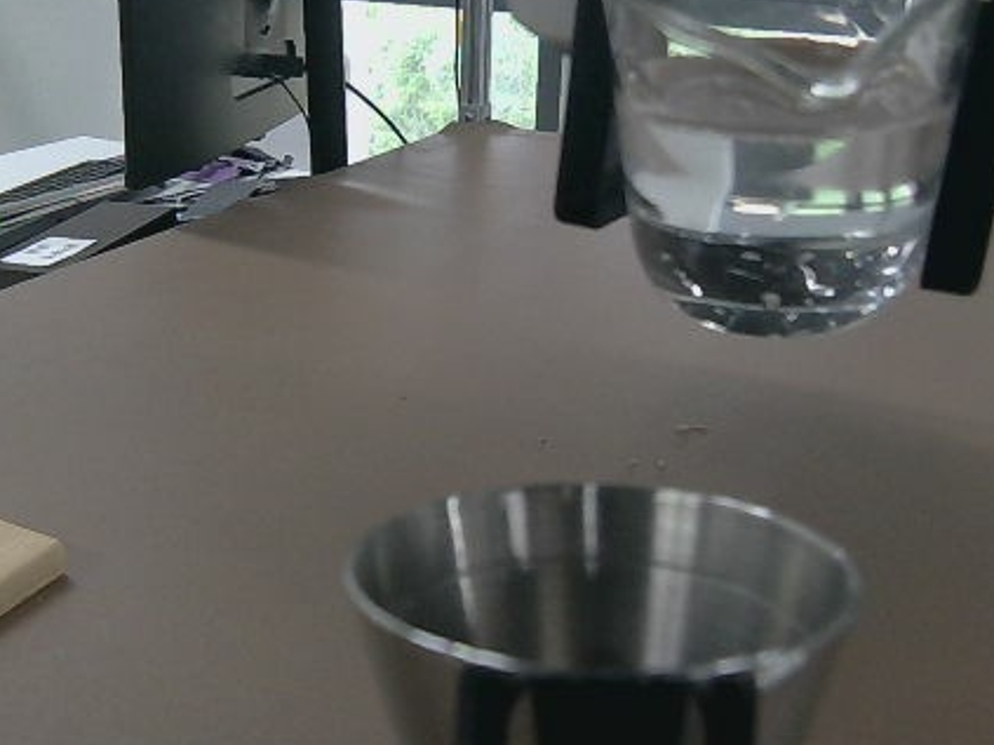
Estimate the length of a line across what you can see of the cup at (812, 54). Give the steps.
True size ≈ 4.4 cm
Edges: (616, 94), (968, 24)
Size in the image = √((968 - 616)² + (94 - 24)²) = 359 px
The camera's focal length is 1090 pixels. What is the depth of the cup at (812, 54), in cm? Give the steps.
Depth = focal length · true size / size in the image = 1090 · 4.4 / 359 = 13.4 cm
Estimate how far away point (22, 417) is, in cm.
61.0
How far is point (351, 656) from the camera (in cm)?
43.0
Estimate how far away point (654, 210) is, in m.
0.149
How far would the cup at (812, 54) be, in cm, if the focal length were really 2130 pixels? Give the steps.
Depth = focal length · true size / size in the image = 2130 · 4.4 / 359 = 26.1 cm
